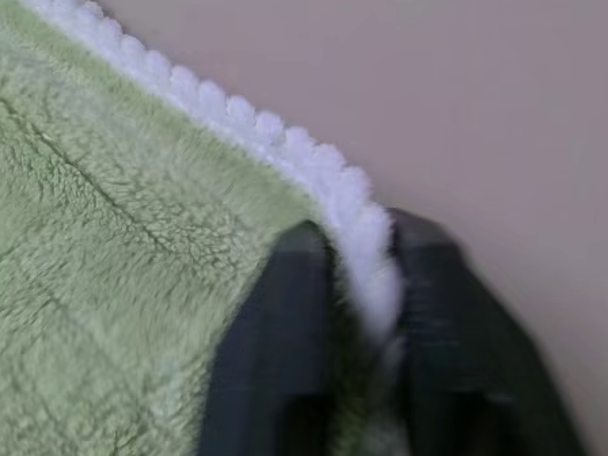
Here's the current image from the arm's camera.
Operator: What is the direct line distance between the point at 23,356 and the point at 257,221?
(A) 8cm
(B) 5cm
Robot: B
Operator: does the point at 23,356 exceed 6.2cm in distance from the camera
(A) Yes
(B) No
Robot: A
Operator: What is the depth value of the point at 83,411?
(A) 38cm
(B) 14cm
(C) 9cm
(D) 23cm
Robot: C
